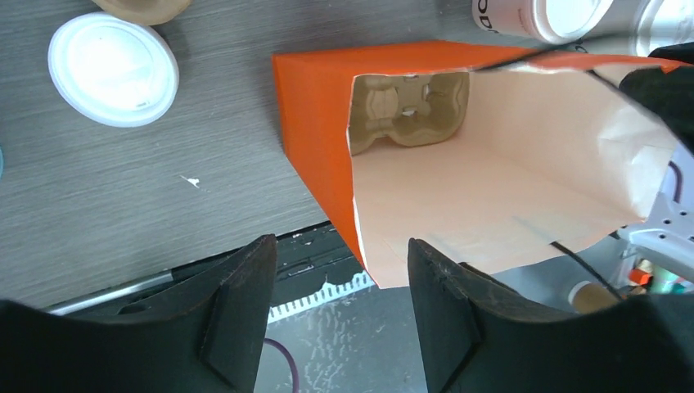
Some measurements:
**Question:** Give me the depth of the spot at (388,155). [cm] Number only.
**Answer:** 40.6

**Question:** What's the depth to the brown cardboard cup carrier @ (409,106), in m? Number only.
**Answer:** 0.415

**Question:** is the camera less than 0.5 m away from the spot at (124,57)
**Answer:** Yes

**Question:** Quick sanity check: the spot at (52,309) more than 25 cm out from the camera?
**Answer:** Yes

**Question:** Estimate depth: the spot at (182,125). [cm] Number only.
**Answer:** 37.0

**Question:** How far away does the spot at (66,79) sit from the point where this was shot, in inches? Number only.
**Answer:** 11.5

